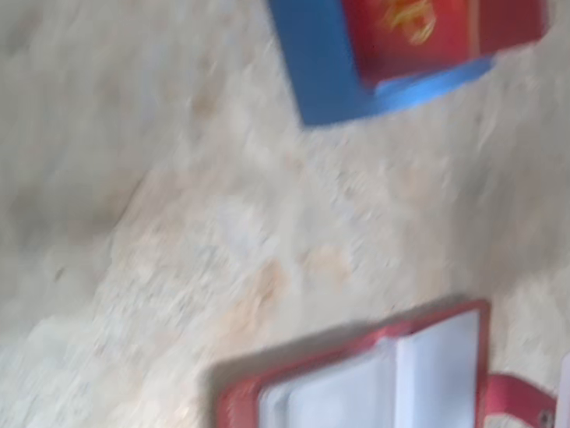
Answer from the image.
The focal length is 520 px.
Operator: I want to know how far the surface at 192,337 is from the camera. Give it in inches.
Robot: Around 6.1 inches.
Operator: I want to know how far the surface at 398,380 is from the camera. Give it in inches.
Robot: Around 8.5 inches.
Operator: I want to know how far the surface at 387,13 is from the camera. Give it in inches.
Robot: Around 5.9 inches.
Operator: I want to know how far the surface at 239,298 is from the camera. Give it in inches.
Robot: Around 6.4 inches.
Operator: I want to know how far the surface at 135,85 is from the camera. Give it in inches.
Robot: Around 5.4 inches.
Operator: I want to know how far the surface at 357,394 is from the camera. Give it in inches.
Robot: Around 7.6 inches.
